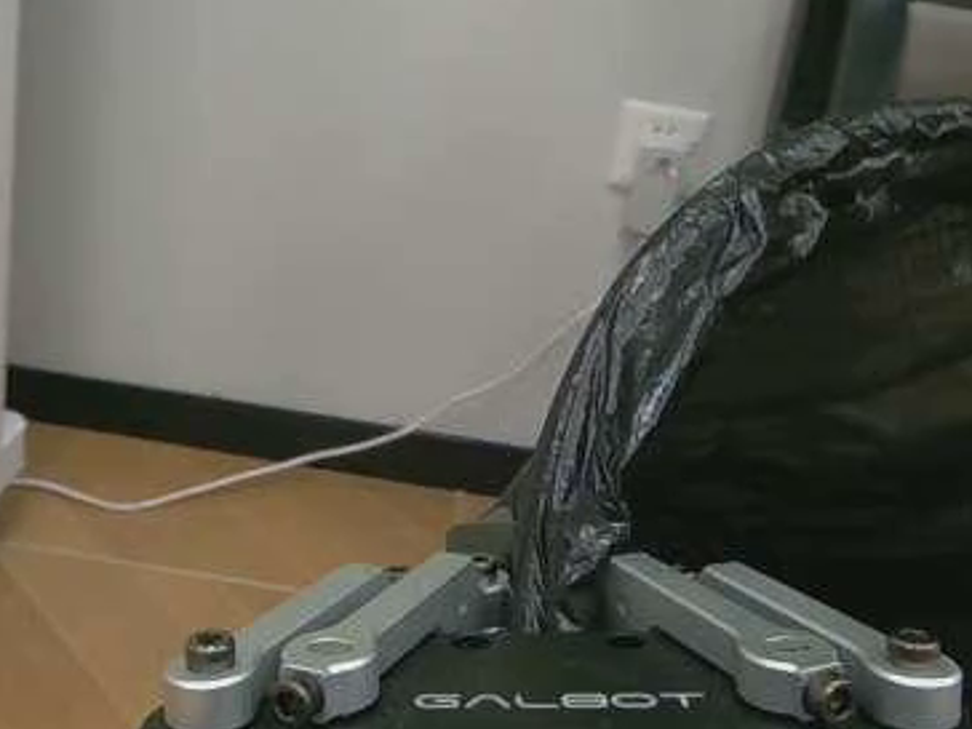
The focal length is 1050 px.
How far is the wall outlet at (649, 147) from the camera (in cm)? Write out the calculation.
Actual size: about 7.3 cm
Opposite edges: (615, 142), (691, 155)
Size in pixels = sqrt((691 - 615)^2 + (155 - 142)^2) = 77 px
Distance from the camera = focal length * actual size / size in pixels = 1050 * 7.3 / 77 = 99.5 cm
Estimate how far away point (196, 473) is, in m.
1.065
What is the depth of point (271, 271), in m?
1.070
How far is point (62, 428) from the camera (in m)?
1.103
